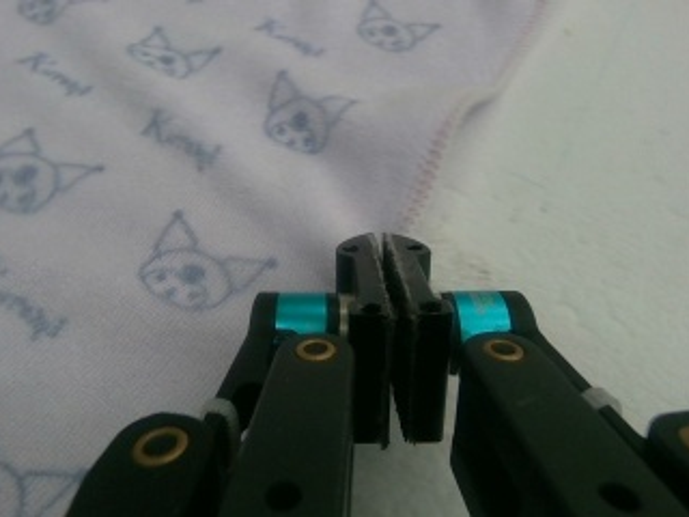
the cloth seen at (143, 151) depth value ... 0.13 m
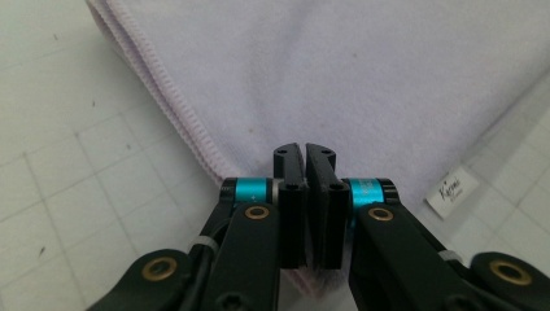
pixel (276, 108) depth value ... 0.13 m
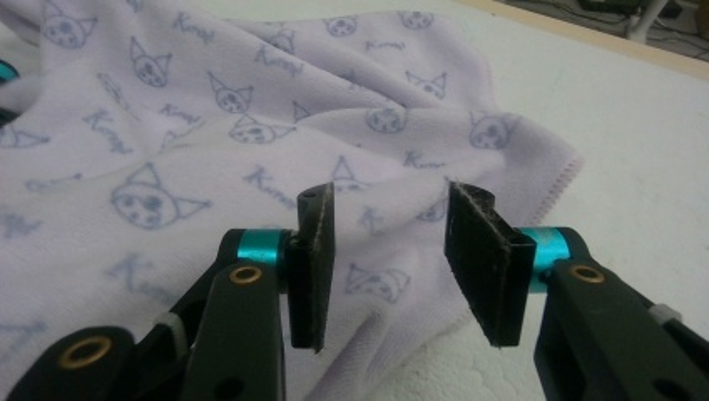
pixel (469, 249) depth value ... 0.09 m
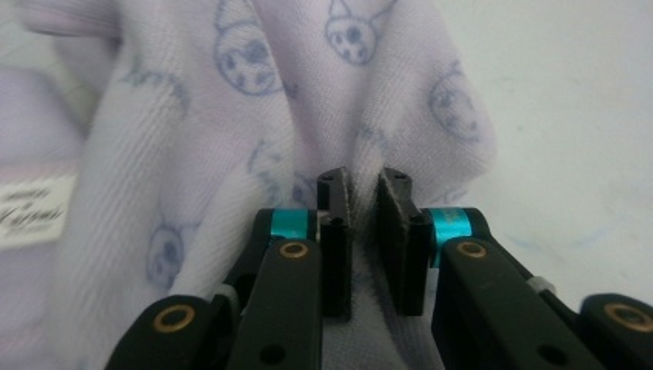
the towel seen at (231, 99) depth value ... 0.12 m
